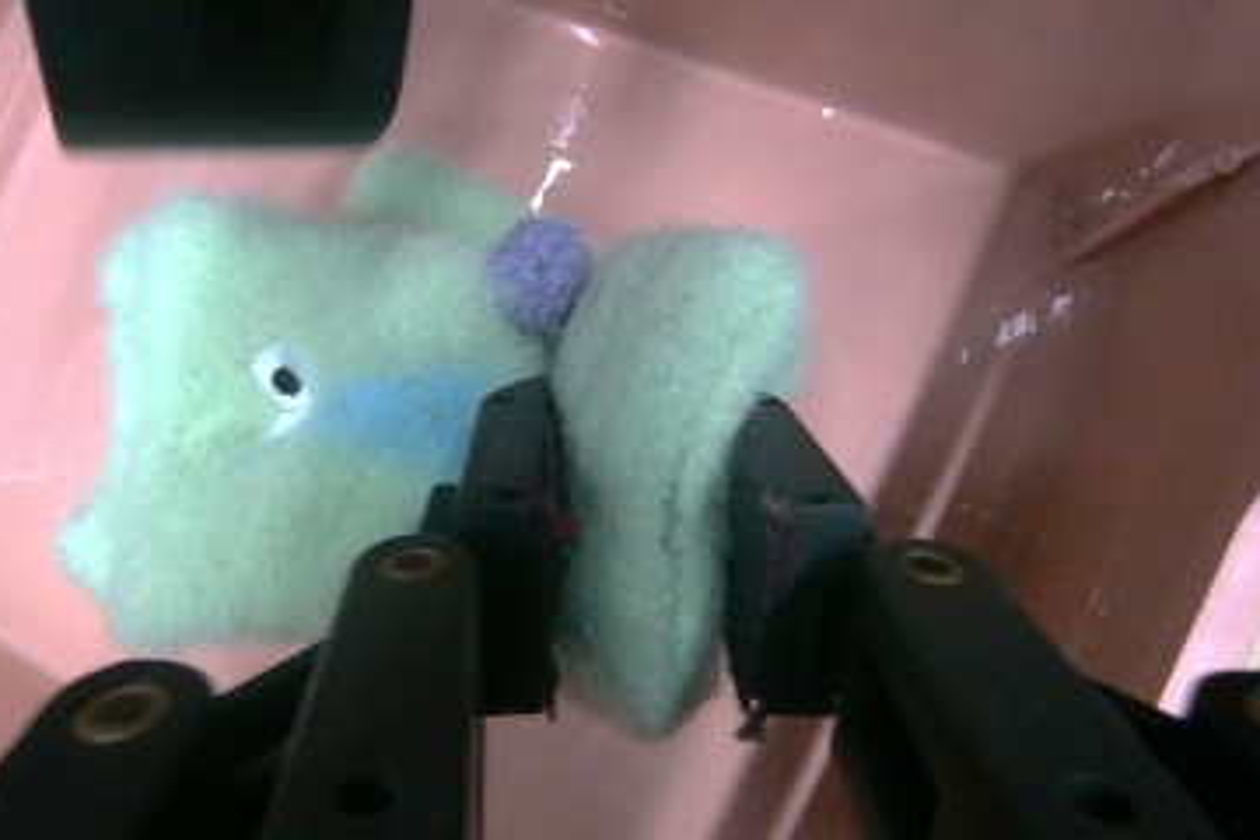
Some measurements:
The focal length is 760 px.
Q: Which side of the pale green plush toy would you tap to send it toward the middle of the picture, left or right?
A: left
Q: If the photo were mistakenly rotated 180 degrees and then flipped left-to-right, which side of centre would the pale green plush toy be on, right or left?
A: left
